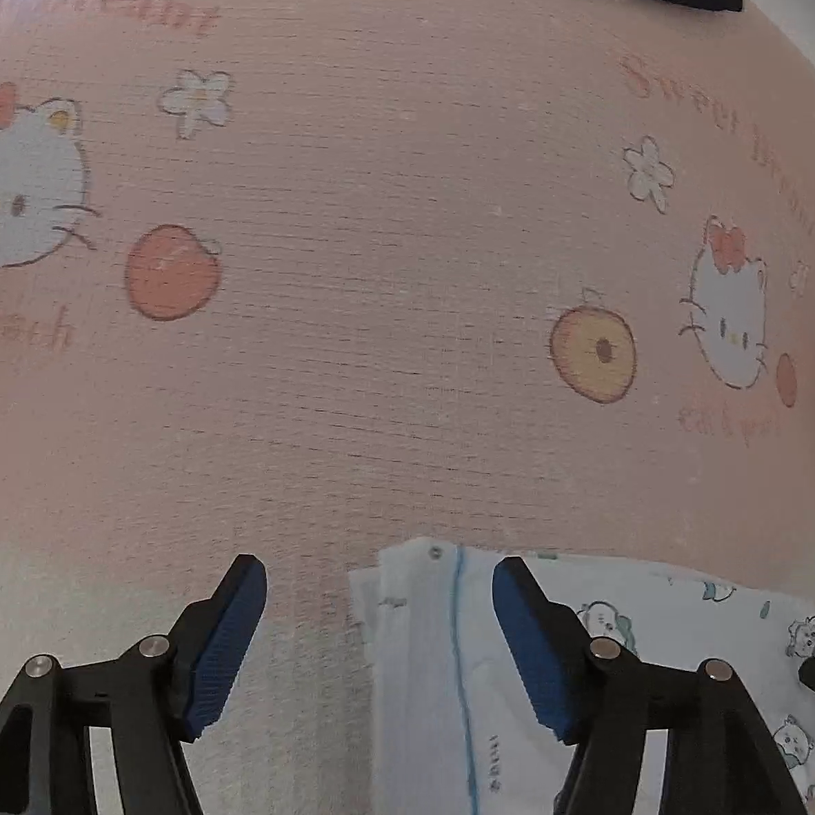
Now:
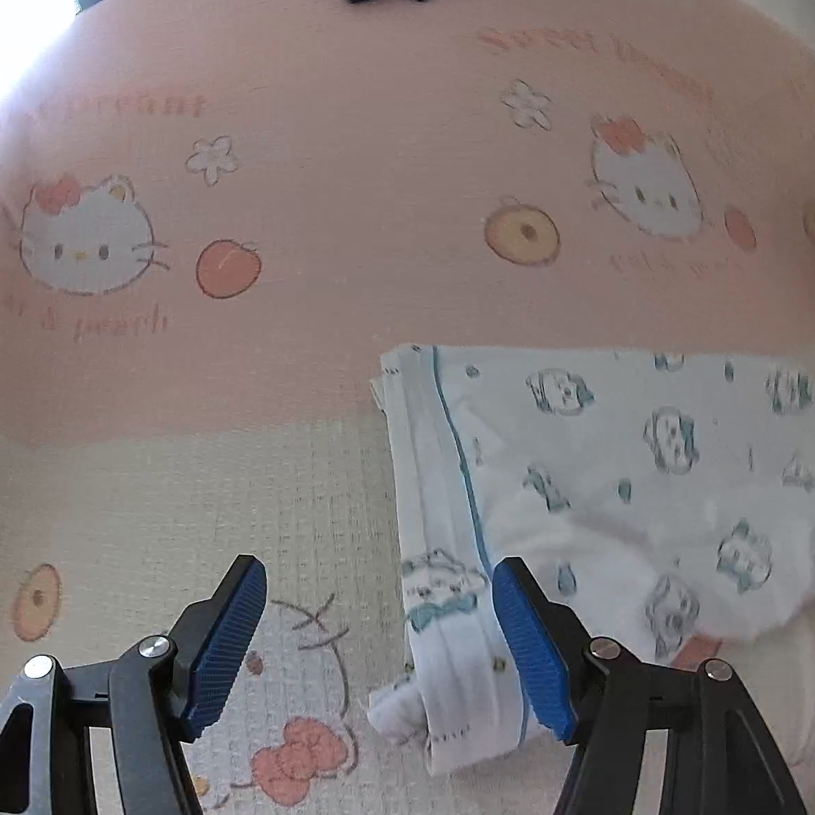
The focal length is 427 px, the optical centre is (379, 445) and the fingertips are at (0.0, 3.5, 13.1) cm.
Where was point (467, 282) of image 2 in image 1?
[512, 409]
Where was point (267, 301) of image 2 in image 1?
[214, 343]
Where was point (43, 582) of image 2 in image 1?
out of view
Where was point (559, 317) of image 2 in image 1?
[610, 489]
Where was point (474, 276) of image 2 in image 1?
[523, 401]
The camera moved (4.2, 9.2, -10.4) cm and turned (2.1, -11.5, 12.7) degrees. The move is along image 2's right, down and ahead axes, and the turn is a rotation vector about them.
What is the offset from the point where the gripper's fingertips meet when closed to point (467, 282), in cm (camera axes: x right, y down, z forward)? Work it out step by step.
Match in image 1: (512, 409)
Lens distortion: small
With the camera's turn undone = (512, 409) rotated by (-2.1, 11.5, -12.7) degrees = (601, 382)
Parallax in x = 601 - 467 = 134 px
Pixels from centre = 601 - 379 = 222 px
Depth = (focal length · move right - pixels from centre · move ahead) / parallax = (427 · 4.2 - 222 · (-10.4)) / 134 = (1793.4 - (-2308.8)) / 134 = 4102.2 / 134 = 30.6 cm
Right of the camera ≈ 6.8 cm
Down from the camera ≈ -12.5 cm
Offset = (right, down, depth) - fingertips = (6.8, -12.5, 30.6) - (0.0, 3.5, 13.1) = (6.8, -16.0, 17.5) cm
If I closed now, would that point be between the fingertips? no
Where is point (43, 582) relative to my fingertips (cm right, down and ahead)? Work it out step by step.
Match in image 1: out of view, so can't triangulate
Estimated depth ≈ 21.8 cm
Right of the camera ≈ -23.5 cm
Down from the camera ≈ 9.6 cm
Offset = (right, down, depth) - fingertips = (-23.5, 9.6, 21.8) - (0.0, 3.5, 13.1) = (-23.5, 6.1, 8.7) cm
If I closed now, would that point be between the fingertips? no
